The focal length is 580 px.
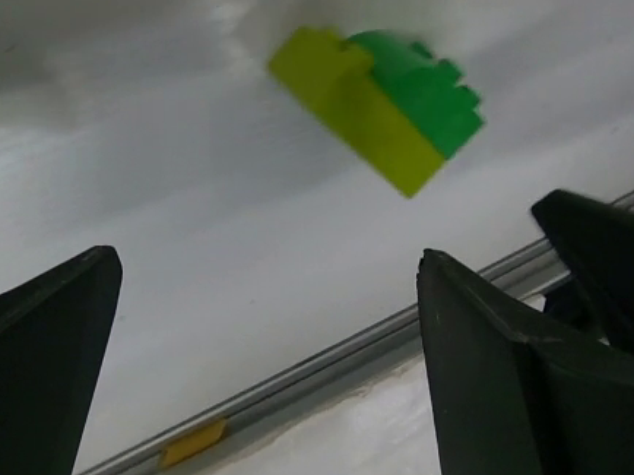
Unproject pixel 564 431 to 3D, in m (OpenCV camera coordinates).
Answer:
(0.028, 0.022, 0.069)

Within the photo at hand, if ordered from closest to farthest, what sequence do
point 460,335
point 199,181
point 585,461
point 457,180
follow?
point 585,461, point 460,335, point 199,181, point 457,180

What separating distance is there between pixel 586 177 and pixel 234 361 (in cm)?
21.2

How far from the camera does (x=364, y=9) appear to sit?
0.187 metres

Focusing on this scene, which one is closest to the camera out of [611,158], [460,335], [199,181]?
[460,335]

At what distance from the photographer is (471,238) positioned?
0.999 feet

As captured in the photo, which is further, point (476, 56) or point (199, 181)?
point (476, 56)

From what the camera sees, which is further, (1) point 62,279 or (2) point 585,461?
(1) point 62,279

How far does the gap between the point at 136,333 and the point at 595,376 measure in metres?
0.194

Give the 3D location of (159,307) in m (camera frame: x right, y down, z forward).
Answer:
(-0.063, 0.028, 0.228)

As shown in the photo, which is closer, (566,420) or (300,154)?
(566,420)

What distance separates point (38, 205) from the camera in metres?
0.175

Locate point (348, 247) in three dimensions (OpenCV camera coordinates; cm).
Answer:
(1.4, 0.4, 26.1)

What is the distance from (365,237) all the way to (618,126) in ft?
0.501

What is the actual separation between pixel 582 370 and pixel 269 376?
23.6 centimetres

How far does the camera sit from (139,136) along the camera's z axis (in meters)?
0.177

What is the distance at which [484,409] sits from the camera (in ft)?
0.317

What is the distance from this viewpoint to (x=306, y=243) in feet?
0.806

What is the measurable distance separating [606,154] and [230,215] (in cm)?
21.6

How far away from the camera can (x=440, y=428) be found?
12.5cm

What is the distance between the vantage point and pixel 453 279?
0.119 meters

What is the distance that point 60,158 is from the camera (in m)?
0.169

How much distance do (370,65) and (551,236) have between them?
7.2 cm
